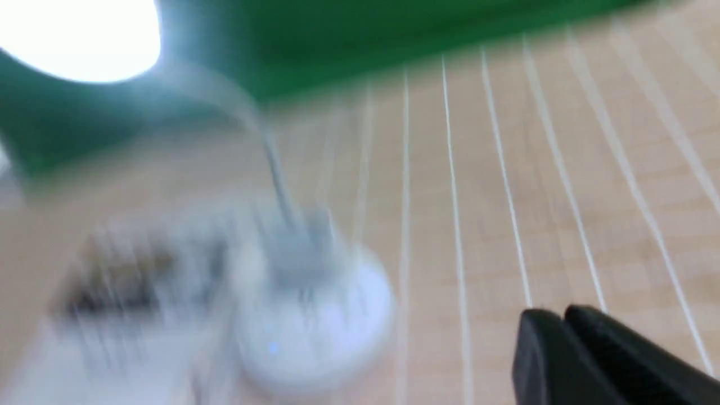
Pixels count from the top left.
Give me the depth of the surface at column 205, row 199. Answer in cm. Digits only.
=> 54
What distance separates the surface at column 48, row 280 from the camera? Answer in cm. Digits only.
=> 60
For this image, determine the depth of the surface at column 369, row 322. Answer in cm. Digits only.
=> 38
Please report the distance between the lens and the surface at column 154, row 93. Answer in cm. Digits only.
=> 68
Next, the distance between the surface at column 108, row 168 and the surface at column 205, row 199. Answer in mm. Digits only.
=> 285
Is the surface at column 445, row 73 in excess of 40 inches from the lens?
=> no
